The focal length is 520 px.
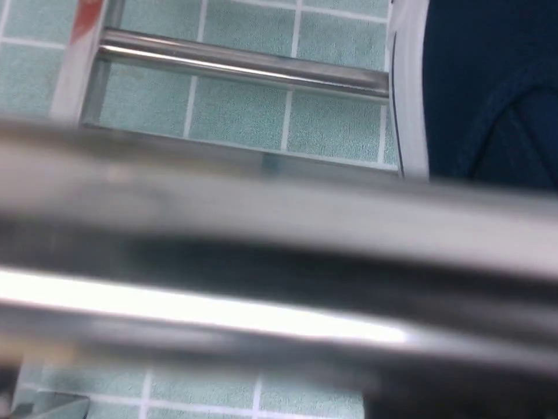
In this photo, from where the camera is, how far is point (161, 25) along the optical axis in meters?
0.271

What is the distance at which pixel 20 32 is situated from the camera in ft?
0.866

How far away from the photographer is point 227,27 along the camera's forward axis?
0.271 metres

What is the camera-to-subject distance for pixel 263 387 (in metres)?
0.225

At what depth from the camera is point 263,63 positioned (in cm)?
25.5

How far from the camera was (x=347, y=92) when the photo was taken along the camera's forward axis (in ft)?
0.865

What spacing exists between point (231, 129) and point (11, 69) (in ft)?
0.368

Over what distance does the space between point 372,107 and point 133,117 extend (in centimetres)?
11.9

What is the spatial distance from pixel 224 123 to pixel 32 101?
0.093 meters

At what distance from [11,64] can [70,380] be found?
0.508 feet

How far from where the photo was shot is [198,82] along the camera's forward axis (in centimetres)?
26.2

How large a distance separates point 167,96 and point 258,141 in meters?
0.051

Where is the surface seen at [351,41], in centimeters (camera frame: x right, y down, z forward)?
(3.7, -8.7, 27.5)

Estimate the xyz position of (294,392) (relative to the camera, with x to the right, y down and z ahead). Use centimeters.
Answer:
(0.7, 8.0, 22.8)

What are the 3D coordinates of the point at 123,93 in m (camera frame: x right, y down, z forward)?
(-0.077, -0.057, 0.258)

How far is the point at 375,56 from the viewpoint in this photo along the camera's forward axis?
0.899ft

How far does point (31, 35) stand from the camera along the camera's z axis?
264 millimetres

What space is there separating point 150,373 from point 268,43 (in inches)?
6.66
